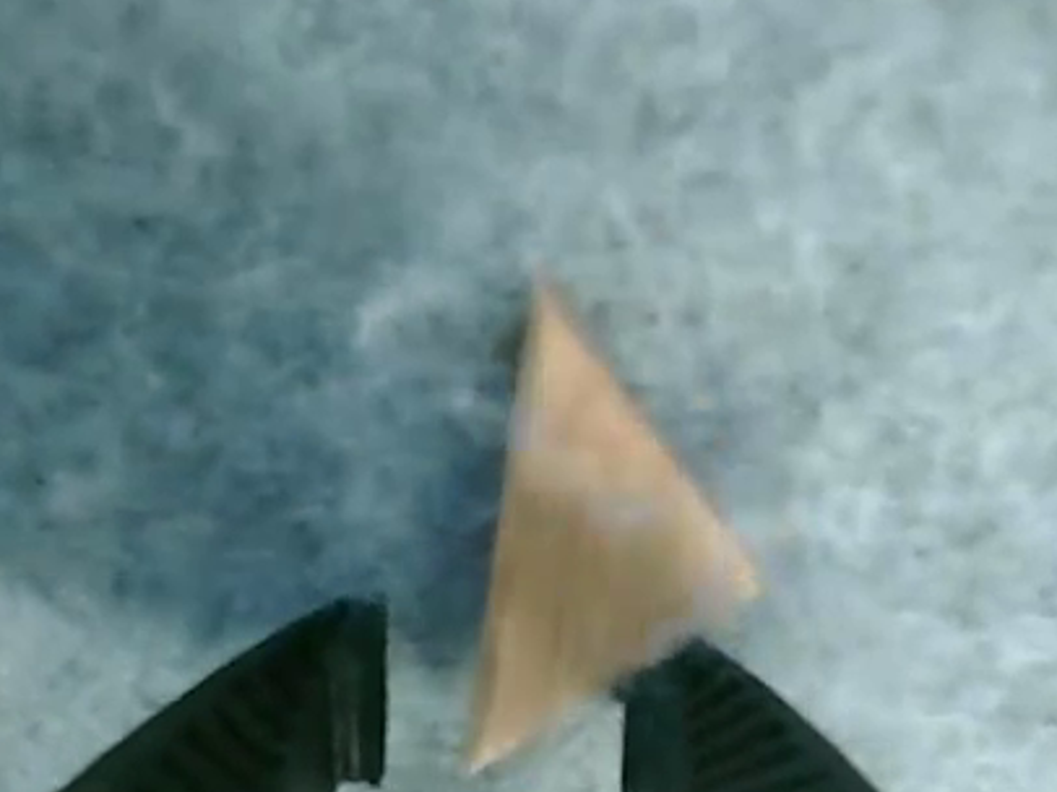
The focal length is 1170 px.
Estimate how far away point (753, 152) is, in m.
0.097
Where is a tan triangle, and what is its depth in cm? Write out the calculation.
Location: (597, 540)
Endpoints: (498, 524), (751, 560)
Size in pixels = √((751 - 498)² + (560 - 524)²) = 256 px
True size ≈ 2.5 cm
Distance from the camera = focal length × true size / size in pixels = 1170 × 2.5 / 256 = 11.4 cm
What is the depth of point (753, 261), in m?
0.101
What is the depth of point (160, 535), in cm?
11.4
